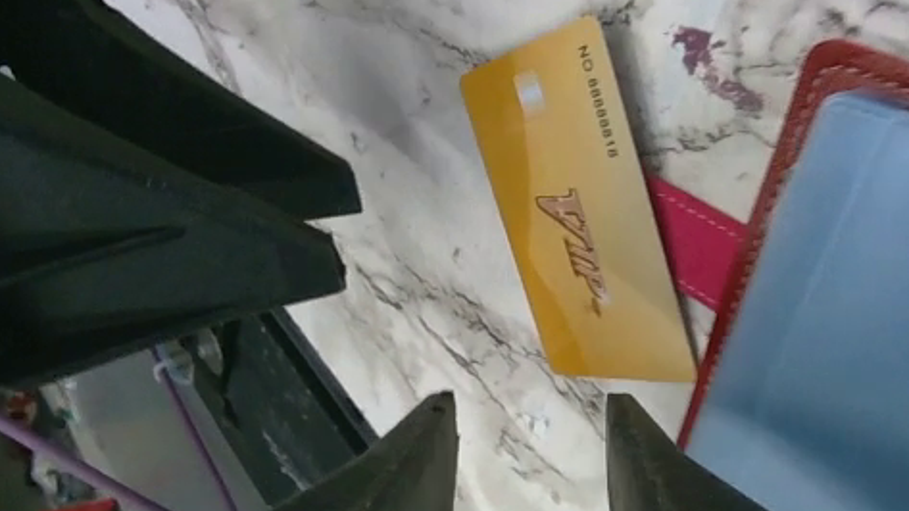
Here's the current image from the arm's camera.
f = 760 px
> What sign is the red card holder at <836, 66>'s horizontal offset from centre if leftward counts as positive, negative or positive?
Negative
> To tow the red card holder at <836, 66> further from the centre of the photo, which side of it should the rope be tied to, right or left?
Right
